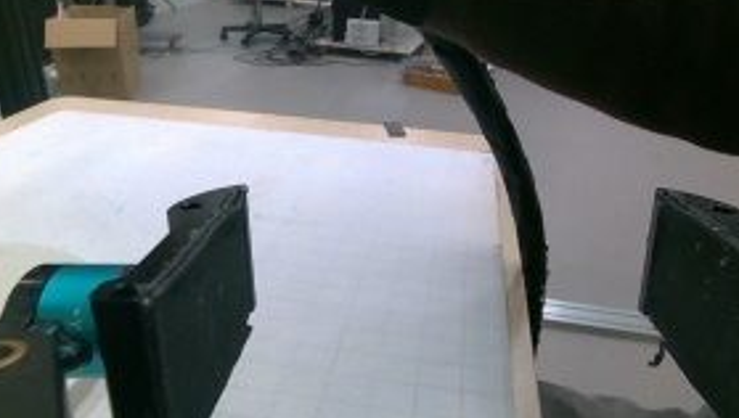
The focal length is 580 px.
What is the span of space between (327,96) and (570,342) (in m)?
1.878

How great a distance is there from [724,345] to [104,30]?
9.051 feet

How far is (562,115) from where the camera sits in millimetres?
2992

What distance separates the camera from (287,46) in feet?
11.576

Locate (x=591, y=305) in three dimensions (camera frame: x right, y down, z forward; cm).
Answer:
(59.6, 25.8, 151.9)

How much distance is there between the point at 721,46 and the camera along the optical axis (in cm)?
24.5

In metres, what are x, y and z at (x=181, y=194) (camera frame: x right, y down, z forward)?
(-0.160, -0.013, 0.498)

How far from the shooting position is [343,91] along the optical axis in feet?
9.652

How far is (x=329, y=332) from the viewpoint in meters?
0.350

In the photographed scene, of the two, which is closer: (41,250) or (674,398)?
(41,250)

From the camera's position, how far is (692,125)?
0.891 feet

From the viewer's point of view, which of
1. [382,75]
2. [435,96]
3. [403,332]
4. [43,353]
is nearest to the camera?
[43,353]

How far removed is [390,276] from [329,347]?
8.5 cm

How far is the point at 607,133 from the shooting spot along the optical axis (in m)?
2.771

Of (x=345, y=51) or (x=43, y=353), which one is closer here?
(x=43, y=353)

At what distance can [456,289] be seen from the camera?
1.290ft

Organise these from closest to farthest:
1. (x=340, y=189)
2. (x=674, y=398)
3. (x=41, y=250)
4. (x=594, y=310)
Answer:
(x=41, y=250) < (x=340, y=189) < (x=674, y=398) < (x=594, y=310)

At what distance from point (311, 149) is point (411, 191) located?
0.134 metres

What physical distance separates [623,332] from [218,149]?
3.856 ft

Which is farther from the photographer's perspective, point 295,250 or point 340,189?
point 340,189

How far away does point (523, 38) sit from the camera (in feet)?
0.848

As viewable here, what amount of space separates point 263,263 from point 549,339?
112.6 centimetres

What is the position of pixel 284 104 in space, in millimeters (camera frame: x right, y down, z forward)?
(-397, -496, 2727)
